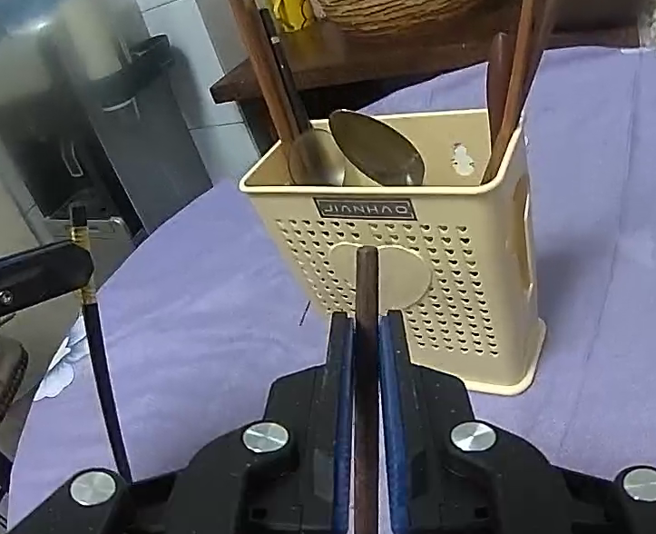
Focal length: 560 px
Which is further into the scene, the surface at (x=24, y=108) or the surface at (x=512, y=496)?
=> The surface at (x=24, y=108)
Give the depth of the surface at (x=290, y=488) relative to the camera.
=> 7.5 centimetres
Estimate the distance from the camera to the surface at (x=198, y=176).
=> 127.9 centimetres
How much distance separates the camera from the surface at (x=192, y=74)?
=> 111.7 centimetres
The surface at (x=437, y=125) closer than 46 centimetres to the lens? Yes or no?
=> Yes
